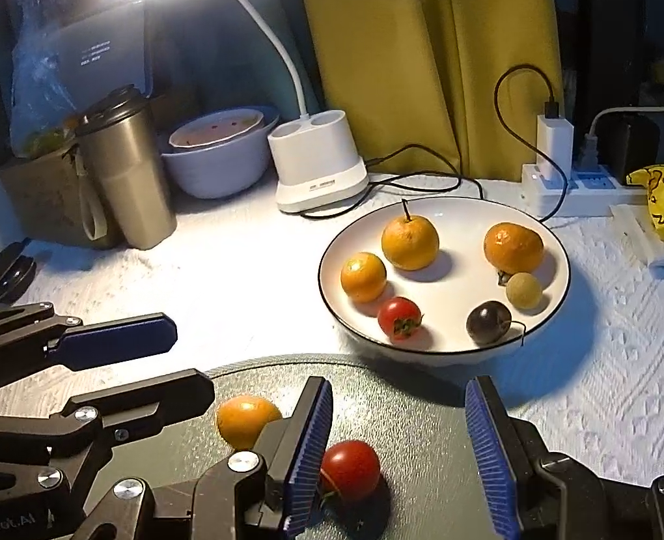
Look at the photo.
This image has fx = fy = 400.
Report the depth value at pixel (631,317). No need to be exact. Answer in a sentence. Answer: Looking through the camera, pixel (631,317) is about 22 centimeters away.
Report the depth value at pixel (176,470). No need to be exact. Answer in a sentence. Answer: Looking through the camera, pixel (176,470) is about 20 centimeters away.
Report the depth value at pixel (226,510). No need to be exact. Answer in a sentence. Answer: Looking through the camera, pixel (226,510) is about 7 centimeters away.
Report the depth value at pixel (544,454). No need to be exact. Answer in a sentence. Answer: Looking through the camera, pixel (544,454) is about 7 centimeters away.
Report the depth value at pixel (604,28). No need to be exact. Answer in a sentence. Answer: Looking through the camera, pixel (604,28) is about 29 centimeters away.
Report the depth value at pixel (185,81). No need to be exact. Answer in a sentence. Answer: Looking through the camera, pixel (185,81) is about 50 centimeters away.
